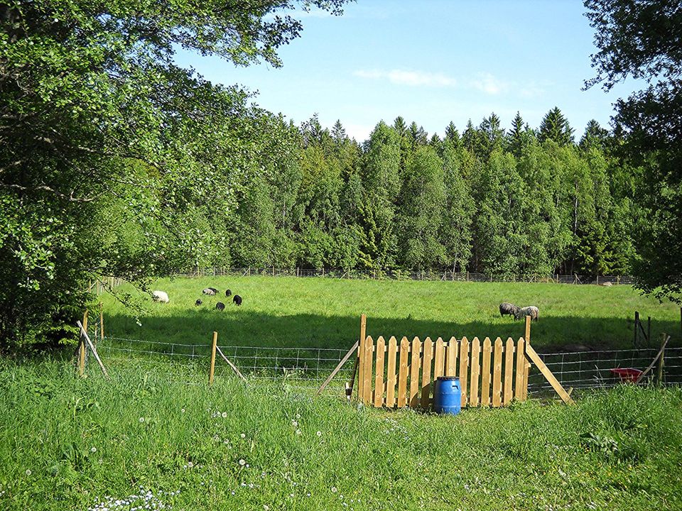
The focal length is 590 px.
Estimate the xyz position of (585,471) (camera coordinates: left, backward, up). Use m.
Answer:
(-3.19, -7.77, -2.83)

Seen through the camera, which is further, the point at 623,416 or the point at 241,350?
the point at 241,350

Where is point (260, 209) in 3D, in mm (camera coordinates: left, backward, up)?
(8309, -61250, 4722)

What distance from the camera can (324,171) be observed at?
70.6 m

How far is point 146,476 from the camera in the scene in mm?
6820

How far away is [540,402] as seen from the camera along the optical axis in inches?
468

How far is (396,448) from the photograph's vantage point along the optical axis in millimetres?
8031

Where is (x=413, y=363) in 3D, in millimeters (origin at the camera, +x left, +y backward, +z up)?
(-1328, -10945, -1995)

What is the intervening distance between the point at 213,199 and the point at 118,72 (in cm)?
289

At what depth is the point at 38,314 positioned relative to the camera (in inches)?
494

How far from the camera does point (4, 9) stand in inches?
430

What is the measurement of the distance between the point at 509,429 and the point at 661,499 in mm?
2537

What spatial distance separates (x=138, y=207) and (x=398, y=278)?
161ft

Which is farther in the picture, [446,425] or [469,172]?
[469,172]

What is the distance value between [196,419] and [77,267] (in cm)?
508

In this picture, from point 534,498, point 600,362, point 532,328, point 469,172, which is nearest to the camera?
point 534,498

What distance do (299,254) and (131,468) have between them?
5793 cm

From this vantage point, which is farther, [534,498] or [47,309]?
[47,309]

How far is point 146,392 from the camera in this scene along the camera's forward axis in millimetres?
9133

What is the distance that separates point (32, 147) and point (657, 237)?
16.3 meters

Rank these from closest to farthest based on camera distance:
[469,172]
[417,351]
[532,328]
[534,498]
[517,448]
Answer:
[534,498] < [517,448] < [417,351] < [532,328] < [469,172]

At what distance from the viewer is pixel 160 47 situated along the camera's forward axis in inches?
505

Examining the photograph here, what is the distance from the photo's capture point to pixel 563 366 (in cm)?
1650
